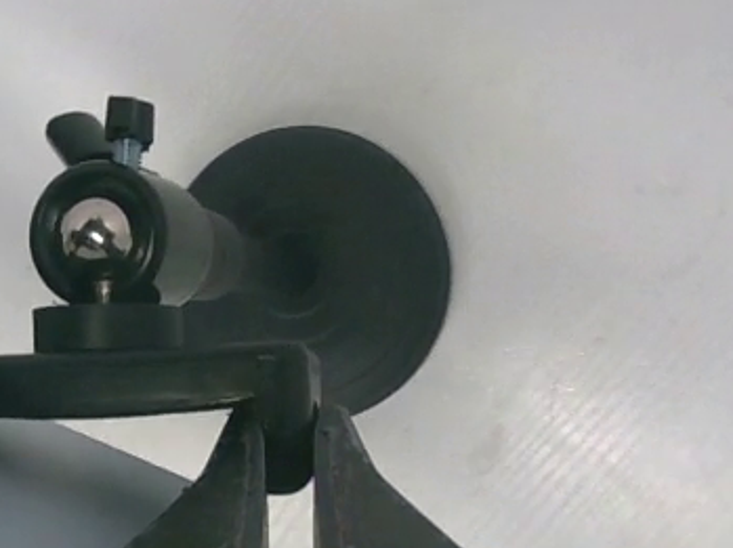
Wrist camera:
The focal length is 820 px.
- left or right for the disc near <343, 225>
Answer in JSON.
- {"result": "right"}
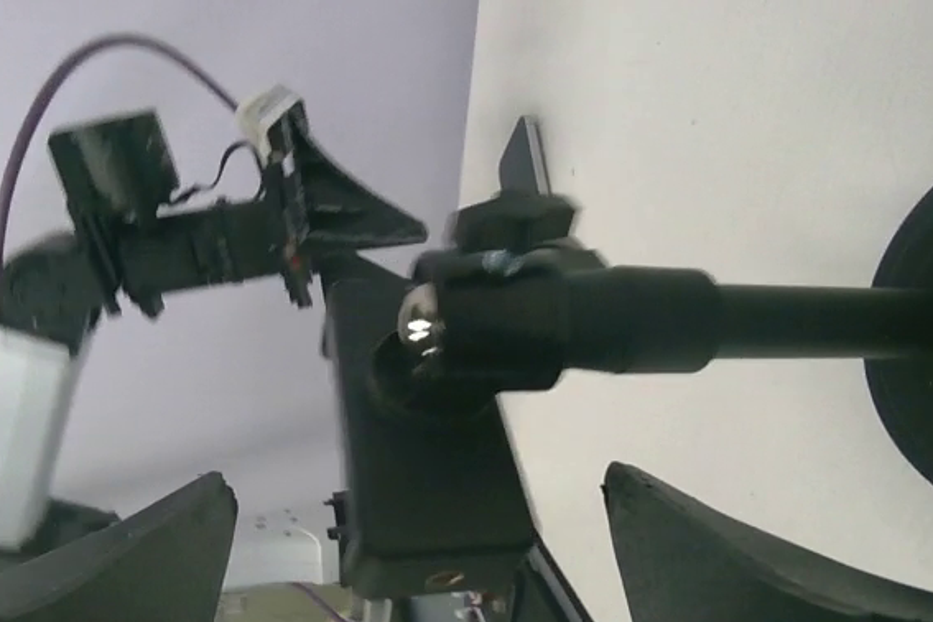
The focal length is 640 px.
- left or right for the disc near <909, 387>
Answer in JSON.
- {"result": "right"}
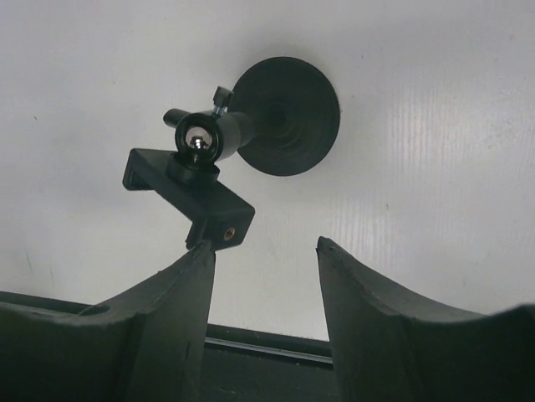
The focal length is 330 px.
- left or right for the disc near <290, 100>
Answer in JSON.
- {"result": "right"}
